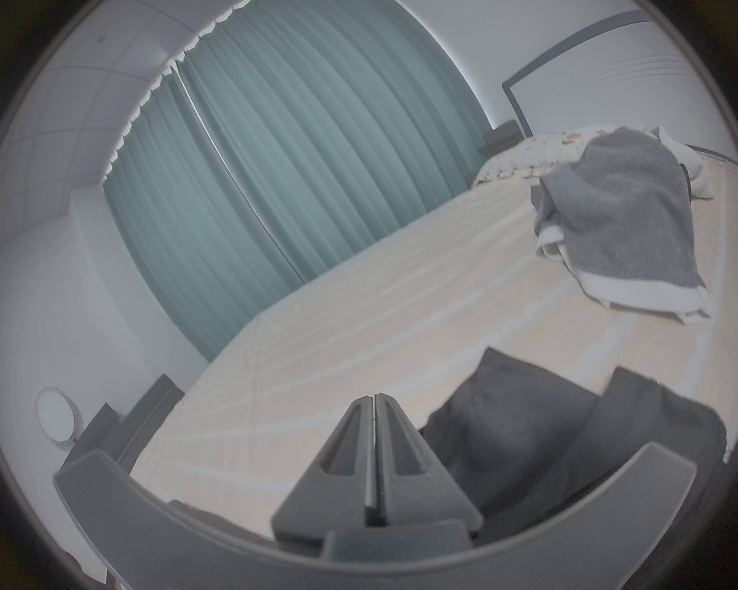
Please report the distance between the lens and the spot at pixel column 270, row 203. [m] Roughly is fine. 1.2 m
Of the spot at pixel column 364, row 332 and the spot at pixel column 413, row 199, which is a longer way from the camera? The spot at pixel column 413, row 199
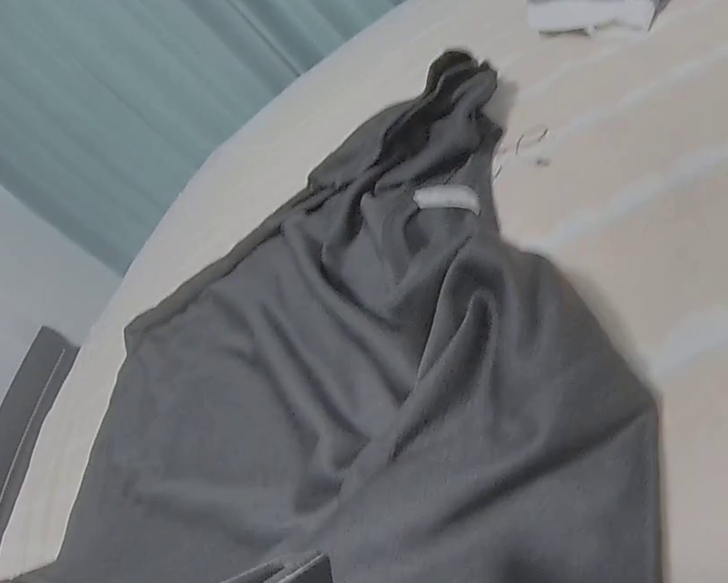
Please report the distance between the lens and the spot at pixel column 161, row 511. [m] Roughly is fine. 0.3 m
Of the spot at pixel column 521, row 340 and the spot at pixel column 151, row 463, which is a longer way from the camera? The spot at pixel column 151, row 463
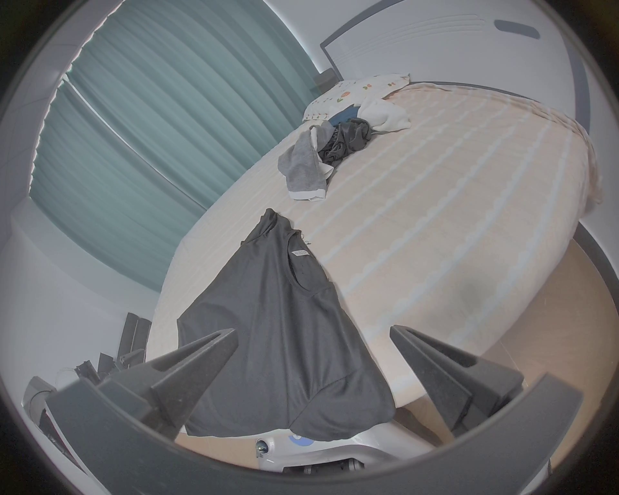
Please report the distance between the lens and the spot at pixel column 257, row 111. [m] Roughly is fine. 1.2 m
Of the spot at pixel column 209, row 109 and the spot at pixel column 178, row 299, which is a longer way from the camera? The spot at pixel column 209, row 109
